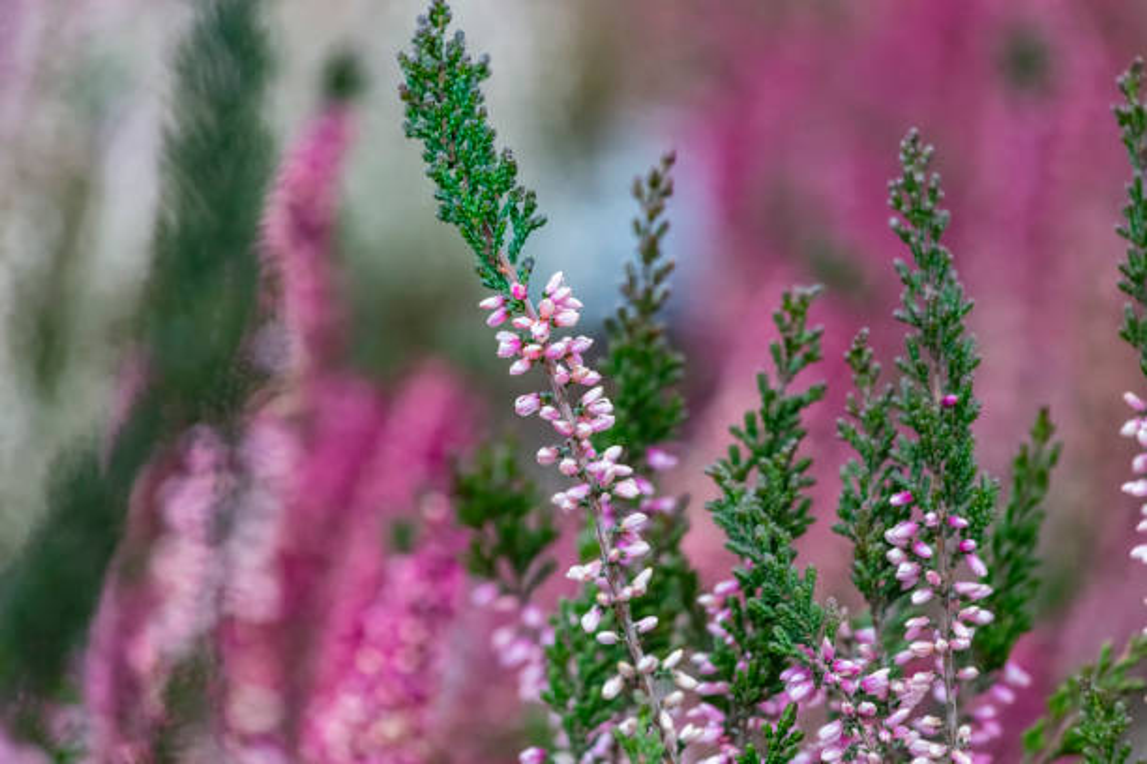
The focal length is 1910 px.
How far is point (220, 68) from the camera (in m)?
0.29
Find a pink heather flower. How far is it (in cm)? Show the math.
Position in the image: (591, 472)
Opposite edges: (505, 263), (673, 761)
Span in pixels = sqrt((673 - 505)**2 + (761 - 263)**2) = 526 px
Physical span ~ 7.2 cm
Depth = focal length * physical span / span in pixels = 1910 * 7.2 / 526 = 26.1 cm
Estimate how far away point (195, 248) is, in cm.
28.0
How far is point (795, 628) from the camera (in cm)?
26.2
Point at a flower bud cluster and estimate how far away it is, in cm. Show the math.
Position in the image: (936, 631)
Opposite edges: (932, 759), (938, 512)
Span in pixels = sqrt((938 - 932)**2 + (759 - 512)**2) = 247 px
Physical span ~ 3.5 cm
Depth = focal length * physical span / span in pixels = 1910 * 3.5 / 247 = 27.1 cm
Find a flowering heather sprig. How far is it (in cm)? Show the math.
Position in the image: (936, 457)
Opposite edges: (913, 132), (958, 761)
Span in pixels = sqrt((958 - 913)**2 + (761 - 132)**2) = 631 px
Physical span ~ 8.9 cm
Depth = focal length * physical span / span in pixels = 1910 * 8.9 / 631 = 26.9 cm
